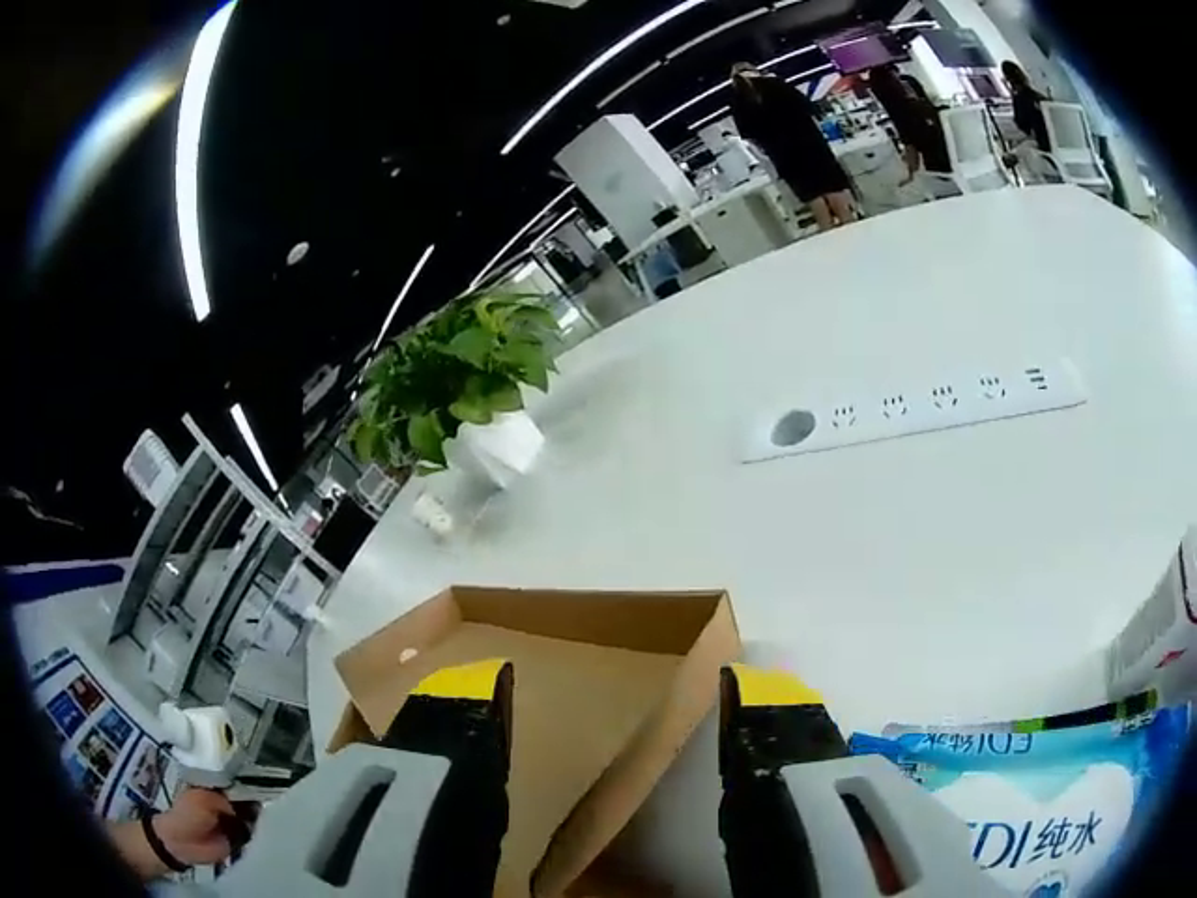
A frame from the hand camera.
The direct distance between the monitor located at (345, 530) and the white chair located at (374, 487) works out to 241.0 centimetres.
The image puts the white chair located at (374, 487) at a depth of 423.4 centimetres.
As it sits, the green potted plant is 26.3 centimetres tall.
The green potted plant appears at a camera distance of 49.9 centimetres.
